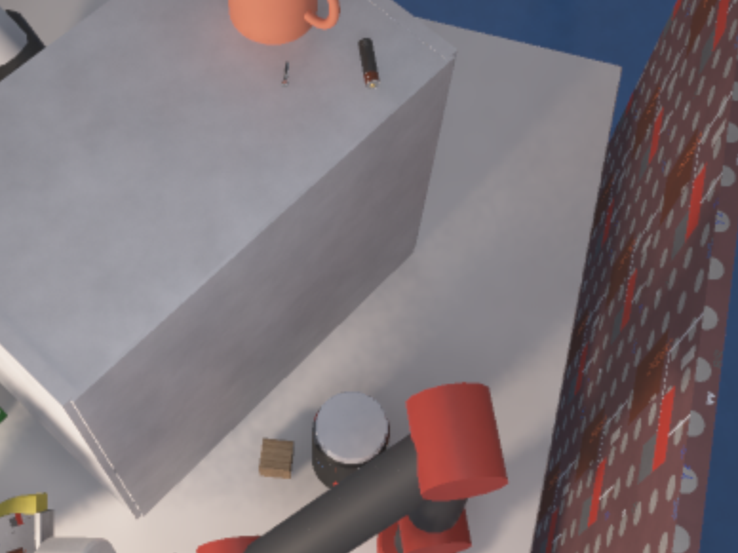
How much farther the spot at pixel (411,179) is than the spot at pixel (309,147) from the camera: 8.4 inches.
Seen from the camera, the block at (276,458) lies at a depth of 49.9 inches.
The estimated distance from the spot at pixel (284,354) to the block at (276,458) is 4.9 inches.
